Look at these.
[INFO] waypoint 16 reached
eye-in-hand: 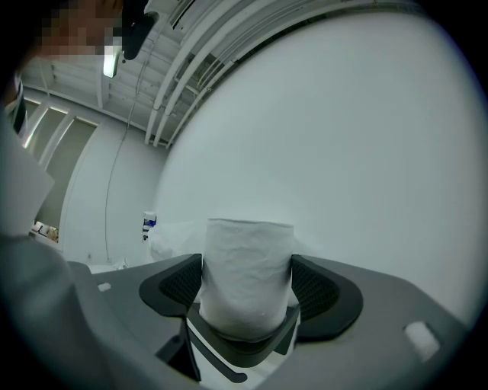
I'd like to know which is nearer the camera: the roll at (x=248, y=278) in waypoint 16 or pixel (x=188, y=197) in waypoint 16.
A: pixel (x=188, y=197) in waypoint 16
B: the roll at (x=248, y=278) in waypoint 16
B
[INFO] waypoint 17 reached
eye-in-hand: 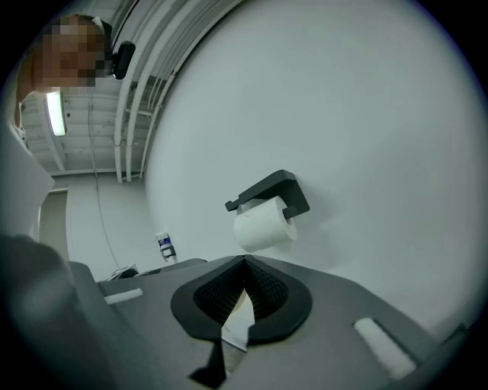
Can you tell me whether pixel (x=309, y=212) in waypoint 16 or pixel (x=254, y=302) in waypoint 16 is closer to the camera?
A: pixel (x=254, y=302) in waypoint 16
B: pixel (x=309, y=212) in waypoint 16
A
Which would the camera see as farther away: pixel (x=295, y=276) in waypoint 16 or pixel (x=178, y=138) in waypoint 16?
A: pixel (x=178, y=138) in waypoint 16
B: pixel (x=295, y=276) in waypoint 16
A
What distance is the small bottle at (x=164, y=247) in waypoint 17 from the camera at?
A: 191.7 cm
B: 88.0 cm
B
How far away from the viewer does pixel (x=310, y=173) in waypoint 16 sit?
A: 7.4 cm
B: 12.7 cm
B
